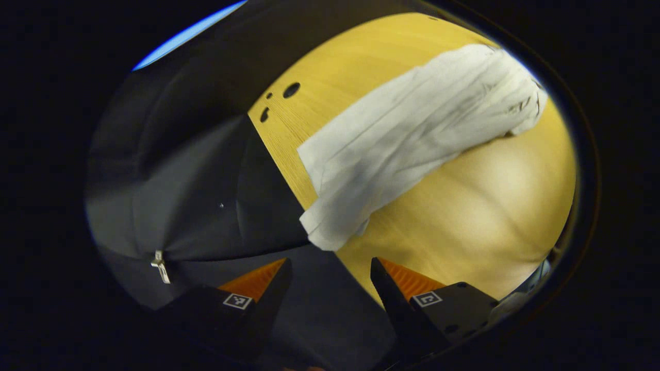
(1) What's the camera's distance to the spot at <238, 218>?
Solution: Approximately 18.2 inches.
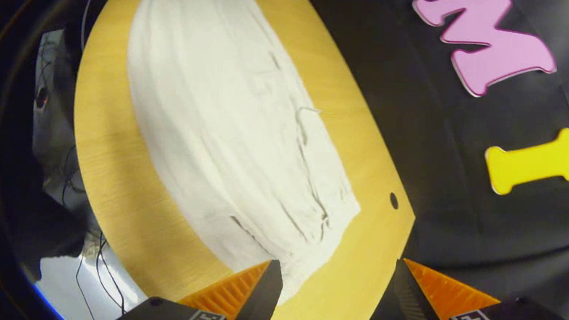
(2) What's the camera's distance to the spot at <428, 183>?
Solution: Approximately 27.8 inches.
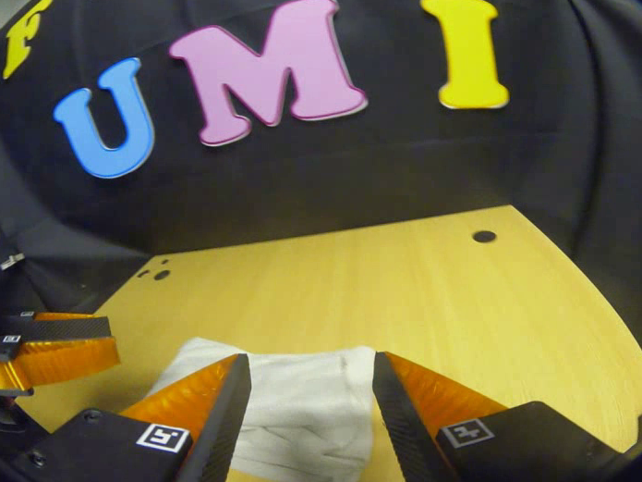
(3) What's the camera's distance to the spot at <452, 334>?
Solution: Approximately 15.3 inches.
